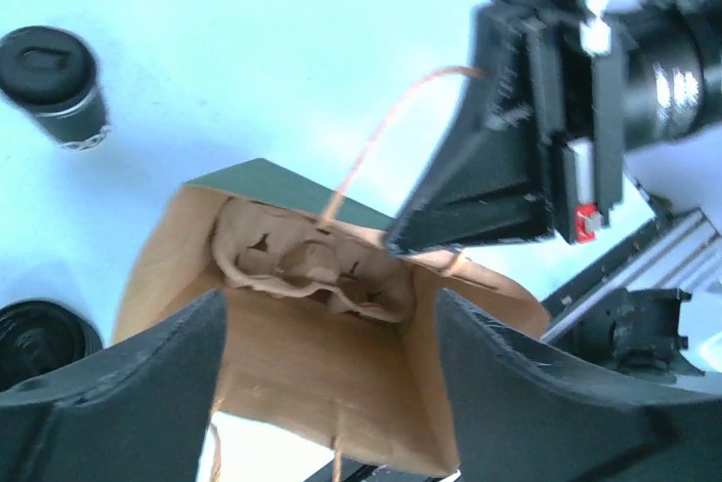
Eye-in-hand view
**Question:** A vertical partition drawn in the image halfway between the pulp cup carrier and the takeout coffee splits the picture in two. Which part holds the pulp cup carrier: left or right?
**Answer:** right

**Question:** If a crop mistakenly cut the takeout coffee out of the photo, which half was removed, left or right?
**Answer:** left

